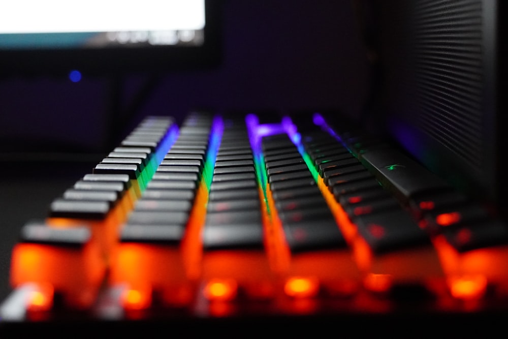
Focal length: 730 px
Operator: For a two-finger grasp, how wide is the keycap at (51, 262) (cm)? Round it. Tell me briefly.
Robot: Approximately 2 cm.
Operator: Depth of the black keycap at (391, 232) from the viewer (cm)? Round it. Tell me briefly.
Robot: I'd estimate 16 cm.
